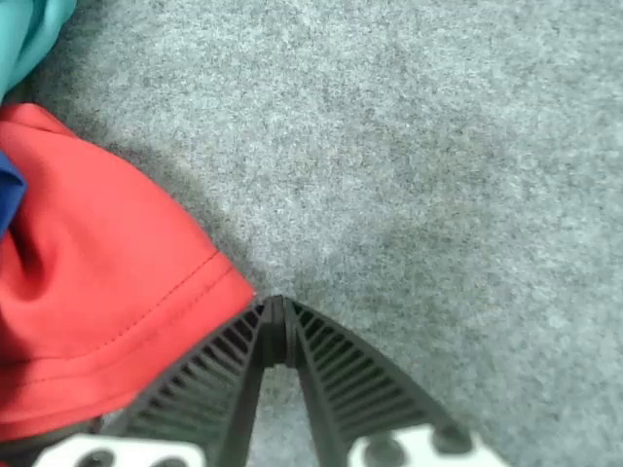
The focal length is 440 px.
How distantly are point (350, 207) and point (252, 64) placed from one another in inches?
2.89

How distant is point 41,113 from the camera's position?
0.145m

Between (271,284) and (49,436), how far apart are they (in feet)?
0.255

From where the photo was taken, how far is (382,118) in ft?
0.573

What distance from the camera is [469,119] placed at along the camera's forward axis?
175 mm

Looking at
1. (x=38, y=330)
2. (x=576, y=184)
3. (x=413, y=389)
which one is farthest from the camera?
(x=576, y=184)

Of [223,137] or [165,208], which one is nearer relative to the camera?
[165,208]

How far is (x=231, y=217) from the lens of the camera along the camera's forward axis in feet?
0.529

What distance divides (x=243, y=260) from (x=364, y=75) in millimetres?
91

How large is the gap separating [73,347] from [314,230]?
0.084 meters

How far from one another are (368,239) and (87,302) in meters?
0.093

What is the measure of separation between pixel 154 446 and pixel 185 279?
62 mm

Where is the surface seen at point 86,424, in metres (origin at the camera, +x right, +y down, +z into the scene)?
(-0.064, 0.055, 0.127)

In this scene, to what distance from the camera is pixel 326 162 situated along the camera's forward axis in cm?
16.9

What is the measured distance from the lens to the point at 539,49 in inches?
7.29

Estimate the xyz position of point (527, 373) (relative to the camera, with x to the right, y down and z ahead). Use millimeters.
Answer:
(73, 46, 148)

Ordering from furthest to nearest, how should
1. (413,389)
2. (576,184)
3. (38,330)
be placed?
(576,184) > (38,330) > (413,389)

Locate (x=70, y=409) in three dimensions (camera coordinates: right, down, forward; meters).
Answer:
(-0.066, 0.048, 0.122)

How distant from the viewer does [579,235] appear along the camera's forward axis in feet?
0.530

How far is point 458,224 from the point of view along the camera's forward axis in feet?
0.533

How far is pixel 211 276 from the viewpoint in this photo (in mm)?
133

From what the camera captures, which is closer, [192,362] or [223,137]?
[192,362]

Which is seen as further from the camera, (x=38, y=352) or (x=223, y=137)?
(x=223, y=137)
